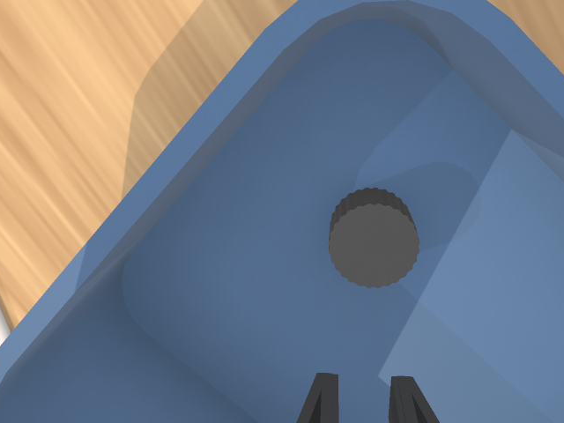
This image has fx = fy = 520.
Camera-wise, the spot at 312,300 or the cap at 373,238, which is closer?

The cap at 373,238

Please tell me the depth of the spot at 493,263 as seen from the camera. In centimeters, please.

17.3 cm

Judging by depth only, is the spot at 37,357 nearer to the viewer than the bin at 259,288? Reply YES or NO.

YES

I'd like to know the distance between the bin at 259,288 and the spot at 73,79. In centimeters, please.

9.3 cm

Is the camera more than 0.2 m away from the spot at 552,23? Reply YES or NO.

NO

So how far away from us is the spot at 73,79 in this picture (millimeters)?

174 mm

